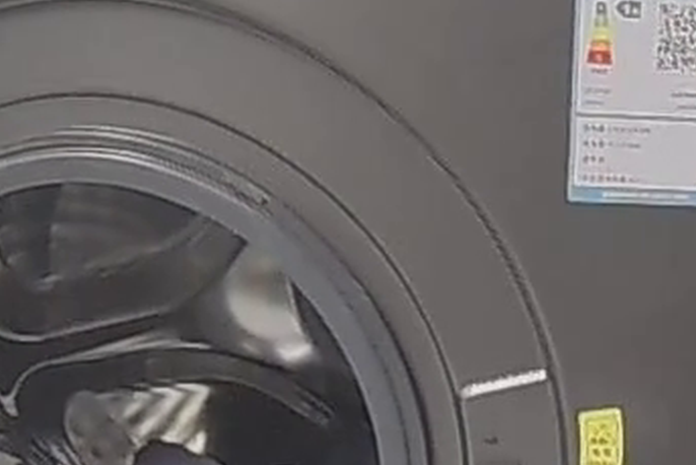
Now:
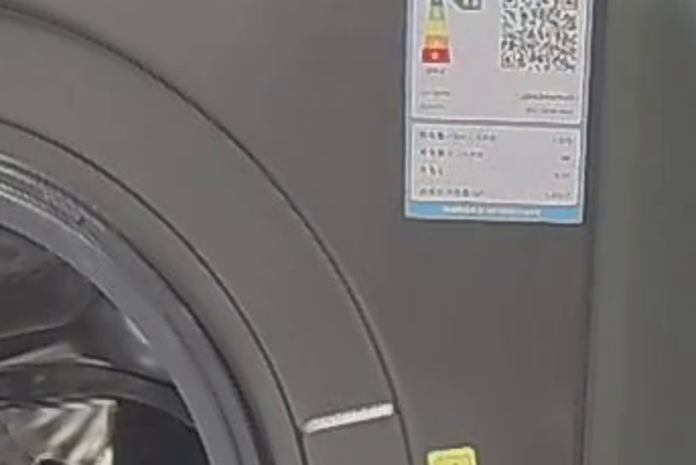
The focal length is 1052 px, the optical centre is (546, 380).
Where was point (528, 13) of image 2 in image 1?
[682, 21]
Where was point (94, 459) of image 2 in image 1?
[189, 440]
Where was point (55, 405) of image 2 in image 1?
[148, 389]
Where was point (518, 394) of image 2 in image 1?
[662, 361]
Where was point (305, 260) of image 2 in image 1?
[471, 239]
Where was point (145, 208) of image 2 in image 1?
[321, 191]
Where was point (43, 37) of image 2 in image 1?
[230, 34]
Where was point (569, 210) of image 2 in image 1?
out of view
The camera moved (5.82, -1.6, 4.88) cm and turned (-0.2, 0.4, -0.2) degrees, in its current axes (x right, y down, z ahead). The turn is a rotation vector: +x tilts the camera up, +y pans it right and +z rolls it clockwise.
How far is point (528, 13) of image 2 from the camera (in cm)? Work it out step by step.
In image 1: (682, 21)
Lens distortion: too large to triangulate
Depth by eye: about 36.5 cm
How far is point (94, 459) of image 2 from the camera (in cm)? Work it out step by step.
In image 1: (189, 440)
Lens distortion: too large to triangulate
Depth by eye: about 76.8 cm
